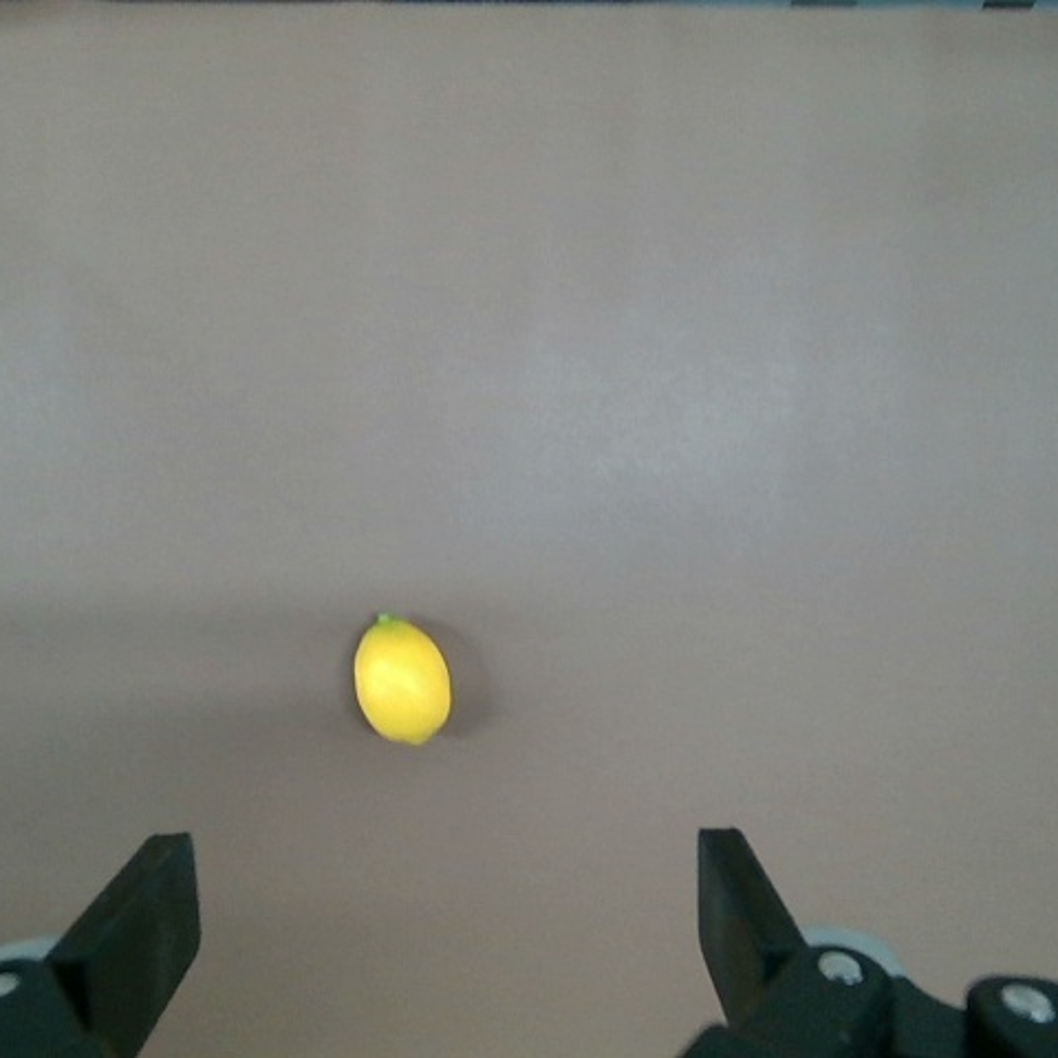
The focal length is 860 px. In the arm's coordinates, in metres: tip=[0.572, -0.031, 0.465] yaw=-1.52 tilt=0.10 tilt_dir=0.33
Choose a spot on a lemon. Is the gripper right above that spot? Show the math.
Lemon: pixel (400, 666)
Where the gripper would land: (504, 603)
Error right in the image: about -0.070 m
Error up in the image: about -0.036 m
Image right, in the arm's axes = (cos(yaw), sin(yaw)) = (cos(-1.52), sin(-1.52)) = (0.051, -0.999)
Image up, in the arm's axes = (-sin(yaw), cos(yaw)) = (0.999, 0.051)
Move = error right * image right + error up * image up = -0.070 * (0.051, -0.999) + (-0.036) * (0.999, 0.051) = (-0.040, 0.068) m
New position = tip + move = (0.572, -0.031) + (-0.040, 0.068) = (0.532, 0.037) m
Distance to move = sqrt((-0.040)^2 + 0.068^2) = 0.079 m
Lined up (within 0.02 m)? 0.079 >= 0.02, so no
